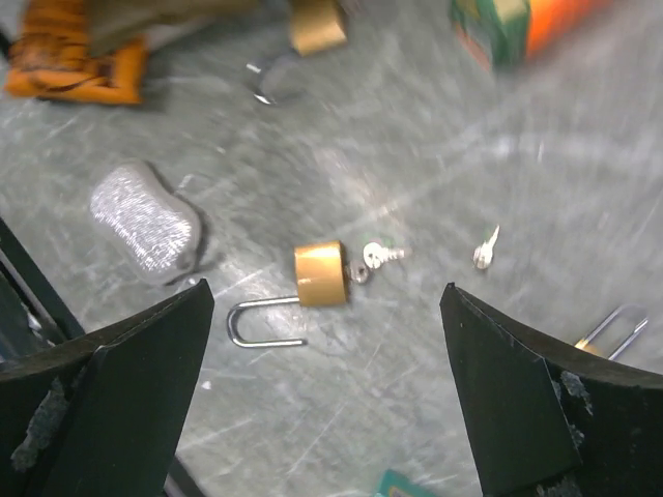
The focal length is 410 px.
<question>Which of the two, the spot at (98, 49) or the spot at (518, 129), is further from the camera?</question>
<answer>The spot at (98, 49).</answer>
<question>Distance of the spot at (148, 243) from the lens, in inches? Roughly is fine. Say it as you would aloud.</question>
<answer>Seventeen inches.</answer>
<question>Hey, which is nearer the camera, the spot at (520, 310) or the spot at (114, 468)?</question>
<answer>The spot at (114, 468).</answer>
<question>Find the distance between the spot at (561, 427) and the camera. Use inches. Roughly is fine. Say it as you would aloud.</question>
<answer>Three inches.</answer>
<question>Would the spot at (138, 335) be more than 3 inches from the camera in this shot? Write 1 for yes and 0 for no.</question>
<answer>1</answer>
